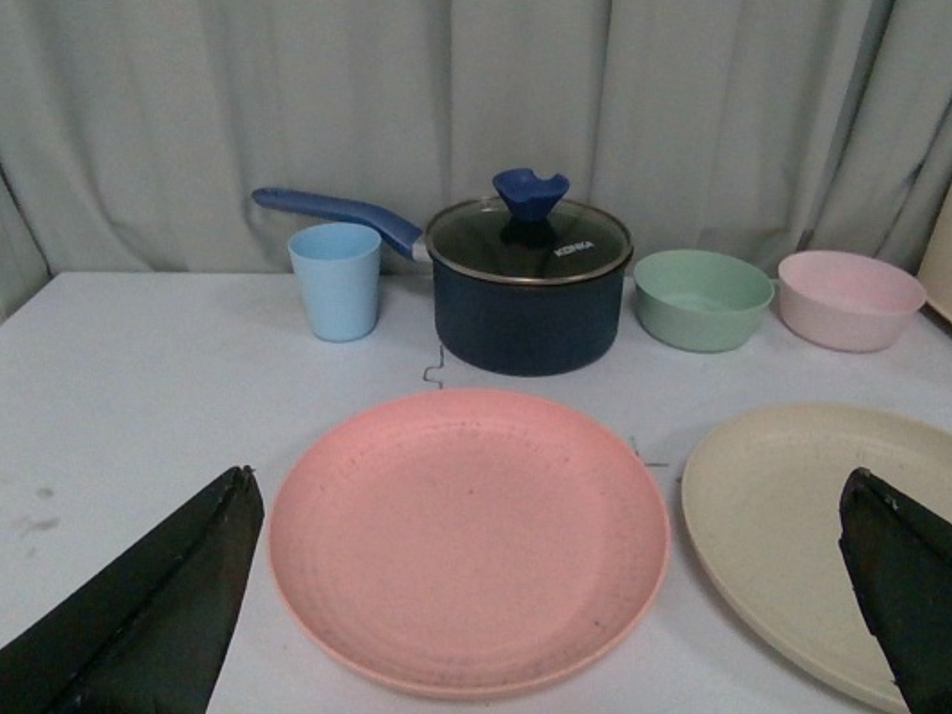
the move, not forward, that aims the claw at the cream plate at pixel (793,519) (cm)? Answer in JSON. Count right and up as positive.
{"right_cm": 18.7, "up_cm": -24.8}
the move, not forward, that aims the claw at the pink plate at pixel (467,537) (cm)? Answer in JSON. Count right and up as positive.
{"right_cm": -1.0, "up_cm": -25.9}
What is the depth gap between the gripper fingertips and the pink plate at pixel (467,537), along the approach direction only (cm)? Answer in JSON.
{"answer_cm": 23.2}
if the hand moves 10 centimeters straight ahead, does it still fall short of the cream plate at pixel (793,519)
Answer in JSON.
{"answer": true}
